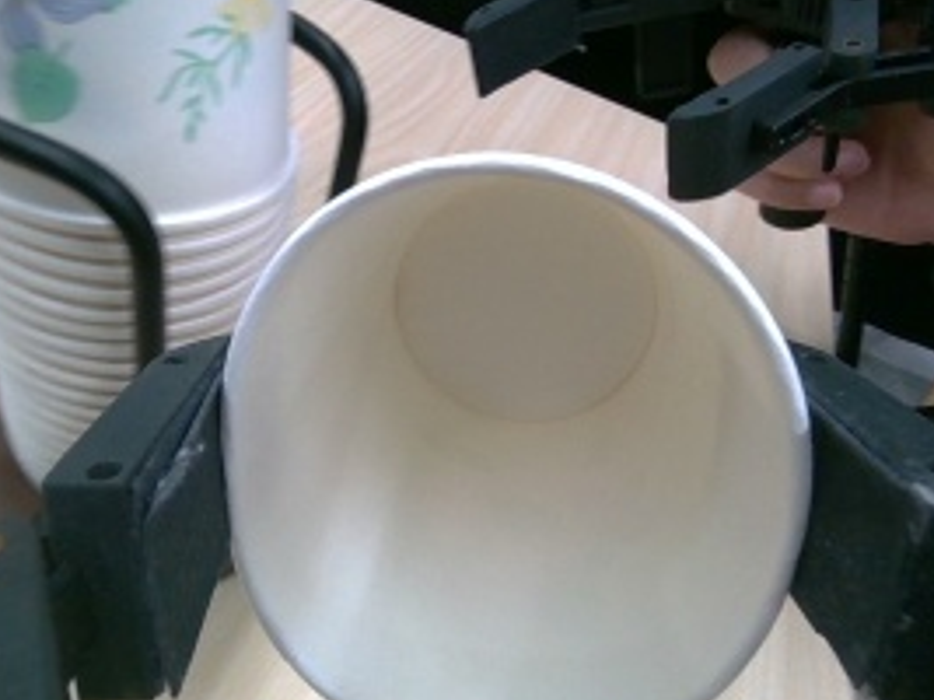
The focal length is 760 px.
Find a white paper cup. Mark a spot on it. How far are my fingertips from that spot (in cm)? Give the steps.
Where the fingertips would meet: at (478, 386), depth ~ 11.4 cm
White paper cup: at (519, 425), depth ~ 12.7 cm
Ahead = object depth - fingertip depth = 12.7 - 11.4 = 1.3 cm
Right of the fingertips ~ 0.8 cm
Down from the fingertips ~ 0.7 cm
Total distance = sqrt(ahead**2 + right**2 + down**2) = sqrt(1.3**2 + 0.8**2 + 0.7**2) = 1.7 cm
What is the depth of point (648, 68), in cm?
25.4
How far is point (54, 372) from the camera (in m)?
0.17
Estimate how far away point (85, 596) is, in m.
0.07
